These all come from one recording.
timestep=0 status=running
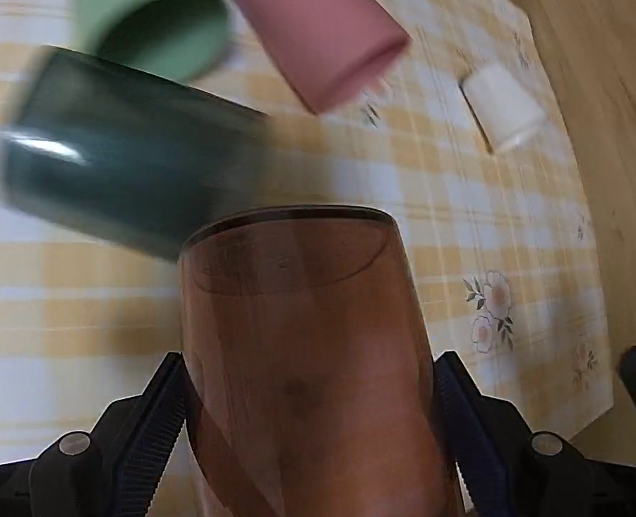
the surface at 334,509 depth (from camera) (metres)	0.08
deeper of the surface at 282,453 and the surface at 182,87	surface at 182,87
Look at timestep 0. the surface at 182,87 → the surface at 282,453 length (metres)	0.13
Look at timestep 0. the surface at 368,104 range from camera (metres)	0.28
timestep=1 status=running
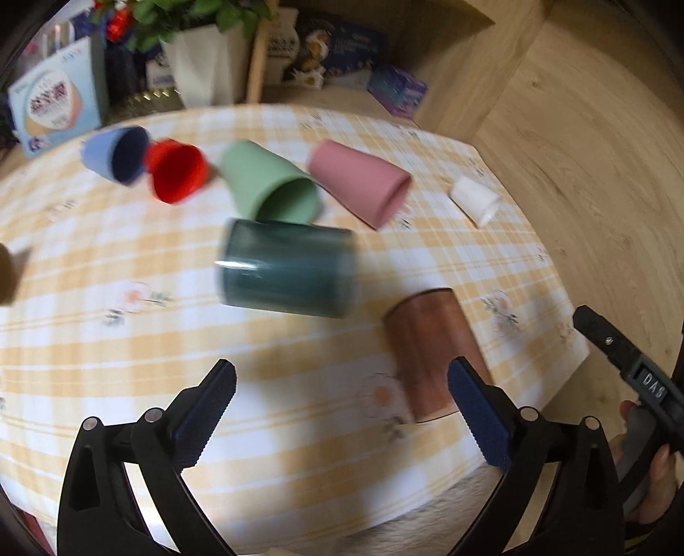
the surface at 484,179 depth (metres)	0.48
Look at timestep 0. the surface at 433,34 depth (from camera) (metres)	0.36
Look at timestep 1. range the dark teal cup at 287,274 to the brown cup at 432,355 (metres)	0.12
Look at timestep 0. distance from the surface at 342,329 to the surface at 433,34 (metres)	0.37
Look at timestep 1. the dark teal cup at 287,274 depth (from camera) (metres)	0.17
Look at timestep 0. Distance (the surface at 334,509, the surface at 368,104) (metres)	0.26
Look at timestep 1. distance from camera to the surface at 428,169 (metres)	0.41
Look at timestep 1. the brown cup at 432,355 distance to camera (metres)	0.19
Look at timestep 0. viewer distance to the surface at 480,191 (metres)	0.33
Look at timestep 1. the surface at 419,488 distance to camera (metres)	0.16
